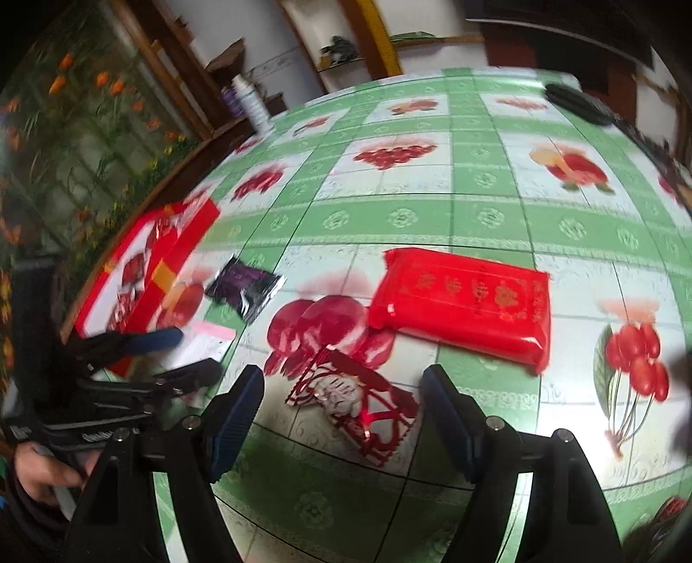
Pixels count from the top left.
[request] The point at (328, 392) or the point at (459, 419), which one's closer?
[reply] point at (459, 419)
[request] The point at (232, 195) or the point at (289, 80), which one's closer?
[reply] point at (232, 195)
[request] The point at (450, 279) or the point at (394, 95), which one's closer?
[reply] point at (450, 279)
[request] At what distance from the camera does the point at (330, 385) appear (m)? Digits only.
[reply] 0.118
